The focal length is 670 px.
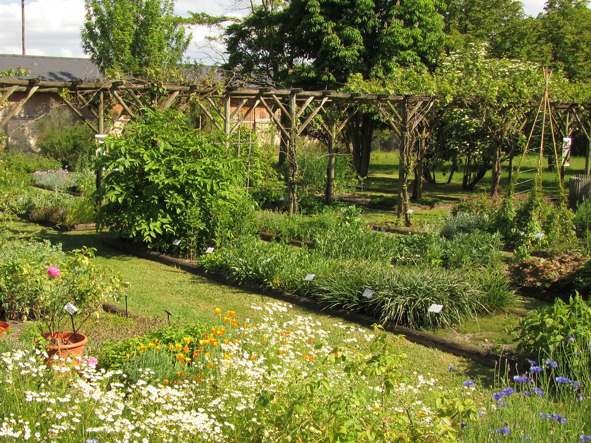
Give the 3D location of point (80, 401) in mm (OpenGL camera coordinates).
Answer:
(-1118, -935, -3325)

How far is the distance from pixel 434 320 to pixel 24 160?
59.0ft

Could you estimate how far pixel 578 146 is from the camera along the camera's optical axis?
90.3 feet

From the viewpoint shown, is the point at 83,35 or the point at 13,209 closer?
the point at 13,209

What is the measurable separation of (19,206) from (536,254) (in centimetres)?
1085

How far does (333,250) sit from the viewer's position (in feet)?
31.0

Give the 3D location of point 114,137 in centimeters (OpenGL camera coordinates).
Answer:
(-299, 138, -1093)

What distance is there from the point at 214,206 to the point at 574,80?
21.7 metres

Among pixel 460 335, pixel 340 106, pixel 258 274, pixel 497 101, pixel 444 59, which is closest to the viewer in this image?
pixel 460 335

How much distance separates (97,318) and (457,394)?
3.66 m

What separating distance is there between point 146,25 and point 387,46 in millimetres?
11235

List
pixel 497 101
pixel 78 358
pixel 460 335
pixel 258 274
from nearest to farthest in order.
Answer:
pixel 78 358, pixel 460 335, pixel 258 274, pixel 497 101

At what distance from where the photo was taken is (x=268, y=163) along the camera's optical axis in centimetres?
1644

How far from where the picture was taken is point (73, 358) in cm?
417

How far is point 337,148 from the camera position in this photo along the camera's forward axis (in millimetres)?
25328

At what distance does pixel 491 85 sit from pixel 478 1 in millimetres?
15005

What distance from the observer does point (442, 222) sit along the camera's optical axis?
12115mm

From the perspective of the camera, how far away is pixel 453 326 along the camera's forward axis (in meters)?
7.15

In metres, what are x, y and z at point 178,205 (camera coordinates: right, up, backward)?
(-1.84, 0.25, -10.36)

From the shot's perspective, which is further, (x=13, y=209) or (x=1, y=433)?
(x=13, y=209)

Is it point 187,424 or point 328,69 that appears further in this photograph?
point 328,69

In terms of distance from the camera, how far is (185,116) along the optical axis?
1257 cm

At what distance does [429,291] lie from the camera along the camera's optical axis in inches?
290
